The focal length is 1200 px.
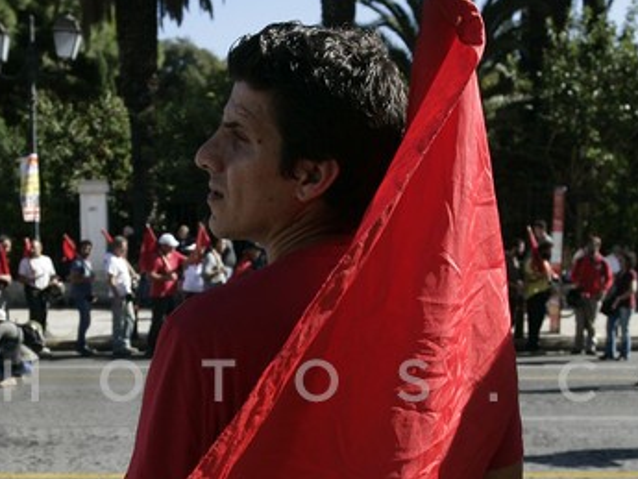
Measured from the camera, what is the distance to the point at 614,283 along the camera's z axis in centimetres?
1609

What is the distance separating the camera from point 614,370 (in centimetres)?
1520

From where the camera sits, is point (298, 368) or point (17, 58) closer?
point (298, 368)

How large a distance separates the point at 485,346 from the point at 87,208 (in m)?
24.1

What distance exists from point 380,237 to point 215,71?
42.7m

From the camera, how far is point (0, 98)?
119 ft

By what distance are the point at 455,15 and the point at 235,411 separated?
2.14 feet

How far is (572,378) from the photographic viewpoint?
1427cm

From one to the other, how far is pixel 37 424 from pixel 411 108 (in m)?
8.75

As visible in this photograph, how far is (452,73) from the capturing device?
1.81m

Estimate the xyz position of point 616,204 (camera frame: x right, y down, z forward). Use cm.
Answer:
(633, -69, 2663)

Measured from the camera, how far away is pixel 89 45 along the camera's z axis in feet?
114

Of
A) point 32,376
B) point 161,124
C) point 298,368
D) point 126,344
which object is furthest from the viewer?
point 161,124

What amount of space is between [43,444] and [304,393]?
770 centimetres

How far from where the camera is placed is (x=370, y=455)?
173cm

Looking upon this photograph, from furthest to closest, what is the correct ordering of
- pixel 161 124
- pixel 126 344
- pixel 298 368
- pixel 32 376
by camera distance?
pixel 161 124, pixel 126 344, pixel 32 376, pixel 298 368

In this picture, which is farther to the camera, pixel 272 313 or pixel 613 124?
pixel 613 124

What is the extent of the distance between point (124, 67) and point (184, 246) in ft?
16.2

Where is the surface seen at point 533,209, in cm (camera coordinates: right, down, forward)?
(480, -62, 2790)

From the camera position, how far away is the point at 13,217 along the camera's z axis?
2722cm

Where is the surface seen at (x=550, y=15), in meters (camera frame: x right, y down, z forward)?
(4.91, -4.73, 27.07)

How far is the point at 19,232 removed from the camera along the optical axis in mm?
27411

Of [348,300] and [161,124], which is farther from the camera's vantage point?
[161,124]
